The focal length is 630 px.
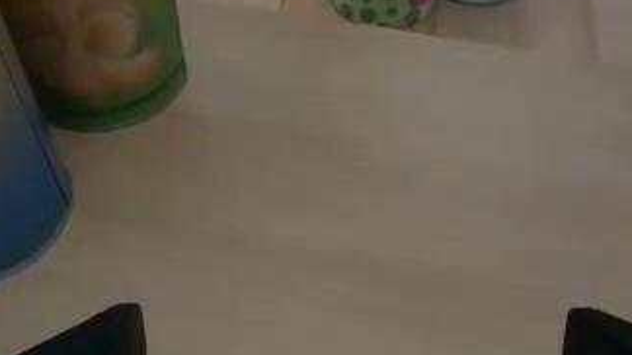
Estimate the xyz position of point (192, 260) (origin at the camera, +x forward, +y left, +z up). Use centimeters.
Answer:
(21.6, 4.3, -2.9)

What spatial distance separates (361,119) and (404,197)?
43 mm

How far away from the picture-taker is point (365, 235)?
230mm

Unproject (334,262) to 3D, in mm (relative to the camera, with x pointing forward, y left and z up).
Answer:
(221, -6, -30)

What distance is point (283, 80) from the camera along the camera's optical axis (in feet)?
0.913

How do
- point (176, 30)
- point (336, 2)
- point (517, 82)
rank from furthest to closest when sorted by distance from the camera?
point (336, 2), point (517, 82), point (176, 30)

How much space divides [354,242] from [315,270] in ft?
0.061

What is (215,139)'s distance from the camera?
10.01 inches

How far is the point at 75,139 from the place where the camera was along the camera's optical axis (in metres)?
0.249

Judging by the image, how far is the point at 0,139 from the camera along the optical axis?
0.186 meters

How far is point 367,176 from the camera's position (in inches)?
9.73

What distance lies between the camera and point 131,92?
245 millimetres

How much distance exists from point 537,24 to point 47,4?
0.293 m

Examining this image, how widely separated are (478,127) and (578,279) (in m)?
0.077

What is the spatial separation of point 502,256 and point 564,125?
0.078m

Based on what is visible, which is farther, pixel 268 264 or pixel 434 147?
pixel 434 147

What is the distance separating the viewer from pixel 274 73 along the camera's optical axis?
282mm

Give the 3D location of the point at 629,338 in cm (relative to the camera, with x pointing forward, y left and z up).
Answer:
(9.0, -4.6, -2.3)

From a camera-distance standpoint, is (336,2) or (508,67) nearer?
(508,67)

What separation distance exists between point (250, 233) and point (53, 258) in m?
0.068

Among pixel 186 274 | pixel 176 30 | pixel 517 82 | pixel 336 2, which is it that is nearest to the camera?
pixel 186 274

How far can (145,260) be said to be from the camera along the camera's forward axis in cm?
21.5

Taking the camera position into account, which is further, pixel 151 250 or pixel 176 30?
pixel 176 30
